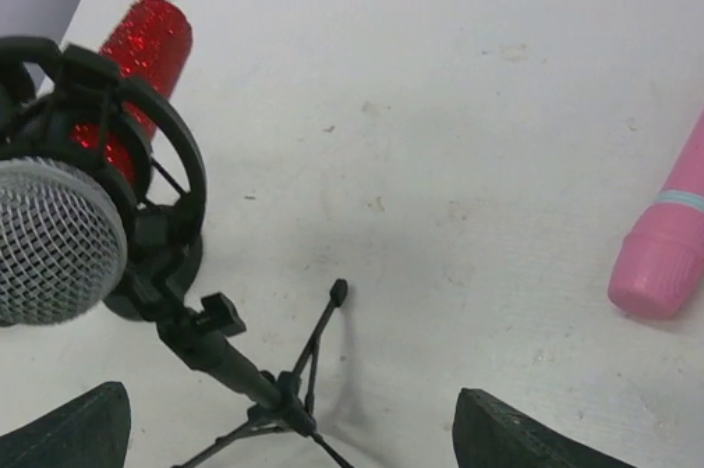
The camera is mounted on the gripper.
If the goal is to move the gripper away from the stand located at <194, 333>, is the correct sideways direction left or right?
Options: right | left
Answer: right
Horizontally in the photo, is the path from the stand located at <194, 333> to the glossy pink plastic microphone located at <661, 263> to the right or to the left?
Options: left | right
Answer: right
Does moving the gripper forward 20 cm result in the fingertips passing the stand located at <194, 333>?
Options: No | Yes
Answer: Yes
Quick check: if the gripper pushes 30 cm straight ahead, do the fingertips stop short of the glossy pink plastic microphone located at <661, 263>?
Options: No | Yes
Answer: No
